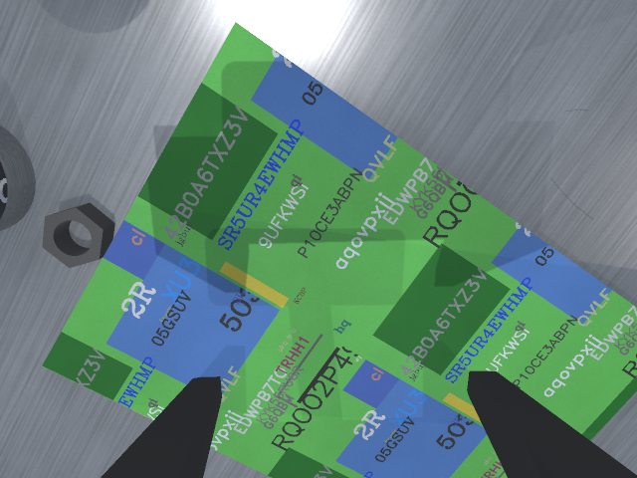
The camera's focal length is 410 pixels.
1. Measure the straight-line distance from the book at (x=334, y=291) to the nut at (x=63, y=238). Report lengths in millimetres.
99 millimetres.
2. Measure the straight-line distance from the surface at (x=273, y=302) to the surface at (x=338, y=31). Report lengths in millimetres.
97 millimetres.
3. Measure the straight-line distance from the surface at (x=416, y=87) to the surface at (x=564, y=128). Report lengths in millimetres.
58 millimetres.
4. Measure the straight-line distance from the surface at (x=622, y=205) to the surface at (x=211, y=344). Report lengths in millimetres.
167 millimetres.
